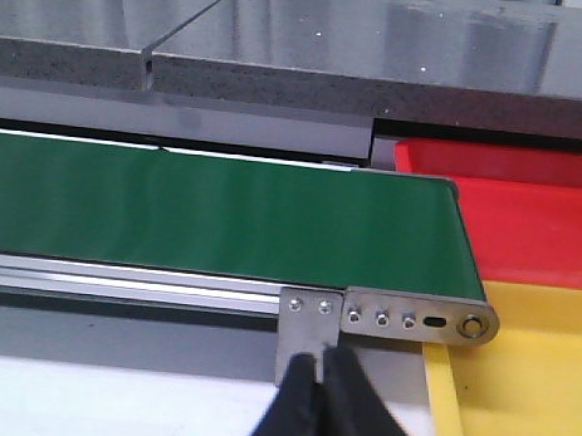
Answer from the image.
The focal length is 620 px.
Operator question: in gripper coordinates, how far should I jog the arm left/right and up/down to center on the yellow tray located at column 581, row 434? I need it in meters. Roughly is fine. Right: 0.14 meters and down: 0.15 meters
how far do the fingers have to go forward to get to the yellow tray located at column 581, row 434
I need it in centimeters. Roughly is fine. 18 centimeters
